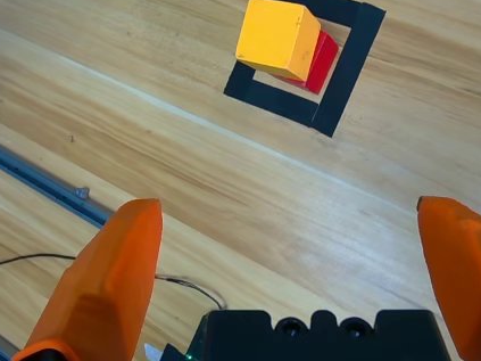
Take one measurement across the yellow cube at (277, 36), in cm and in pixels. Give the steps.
True span ~ 4.9 cm
Opposite edges: (242, 28), (314, 46)
Apparent span = sqrt((314 - 242)**2 + (46 - 28)**2) = 74 px
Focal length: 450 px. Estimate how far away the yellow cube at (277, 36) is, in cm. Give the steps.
Distance from the camera = focal length * true span / apparent span = 450 * 4.9 / 74 = 29.8 cm
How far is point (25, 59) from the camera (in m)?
0.45
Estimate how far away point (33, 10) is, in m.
0.45
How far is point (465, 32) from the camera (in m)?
0.32
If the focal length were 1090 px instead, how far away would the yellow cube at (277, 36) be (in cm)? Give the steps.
Distance from the camera = focal length * true span / apparent span = 1090 * 4.9 / 74 = 72.2 cm
